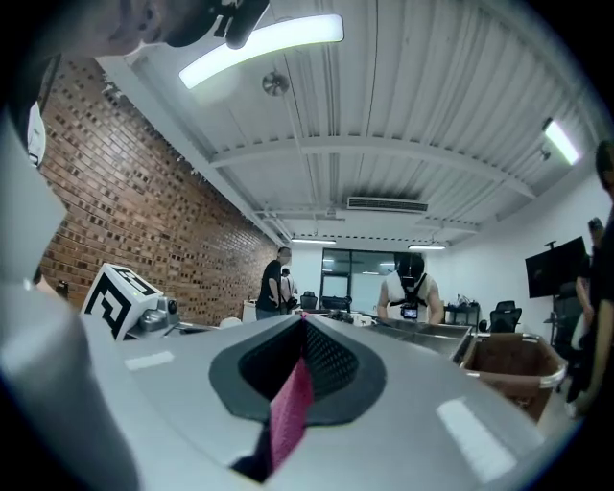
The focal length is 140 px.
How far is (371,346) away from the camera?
0.209ft
